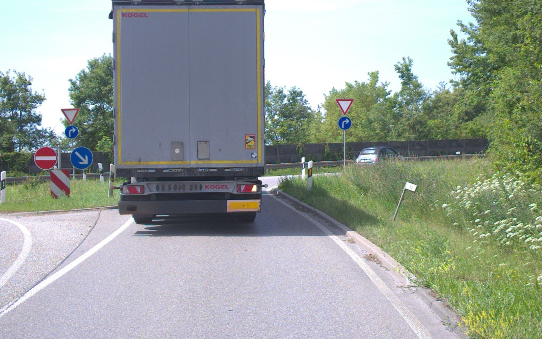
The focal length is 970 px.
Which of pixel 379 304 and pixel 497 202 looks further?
pixel 497 202

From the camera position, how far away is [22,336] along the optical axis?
26.1 ft

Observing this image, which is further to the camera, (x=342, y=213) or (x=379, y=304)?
(x=342, y=213)

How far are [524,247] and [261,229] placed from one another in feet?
18.6

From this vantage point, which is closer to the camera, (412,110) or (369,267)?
(369,267)

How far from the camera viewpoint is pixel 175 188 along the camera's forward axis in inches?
641

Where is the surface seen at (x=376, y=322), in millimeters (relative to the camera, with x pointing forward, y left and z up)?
(8653, -963, -1390)

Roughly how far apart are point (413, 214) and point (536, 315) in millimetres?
12056

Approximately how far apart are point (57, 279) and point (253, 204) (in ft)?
18.1

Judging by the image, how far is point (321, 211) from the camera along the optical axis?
21.4 m

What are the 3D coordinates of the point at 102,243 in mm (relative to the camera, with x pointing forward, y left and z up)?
(15519, 2676, -1228)

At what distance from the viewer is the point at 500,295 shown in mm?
8724

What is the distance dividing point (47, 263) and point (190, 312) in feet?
14.6

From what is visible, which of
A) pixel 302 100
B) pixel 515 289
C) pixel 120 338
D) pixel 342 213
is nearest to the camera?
pixel 120 338

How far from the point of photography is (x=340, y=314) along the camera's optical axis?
29.7ft

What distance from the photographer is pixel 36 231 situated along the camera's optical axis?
718 inches

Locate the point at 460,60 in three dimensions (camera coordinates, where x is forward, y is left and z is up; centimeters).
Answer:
(4353, -860, 470)

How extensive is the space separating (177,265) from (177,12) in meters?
5.07

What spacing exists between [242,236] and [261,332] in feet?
27.2

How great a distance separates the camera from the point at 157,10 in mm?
17972

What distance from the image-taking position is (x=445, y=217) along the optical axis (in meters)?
20.1

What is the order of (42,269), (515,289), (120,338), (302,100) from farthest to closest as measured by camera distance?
1. (302,100)
2. (42,269)
3. (515,289)
4. (120,338)

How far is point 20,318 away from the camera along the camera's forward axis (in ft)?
28.6
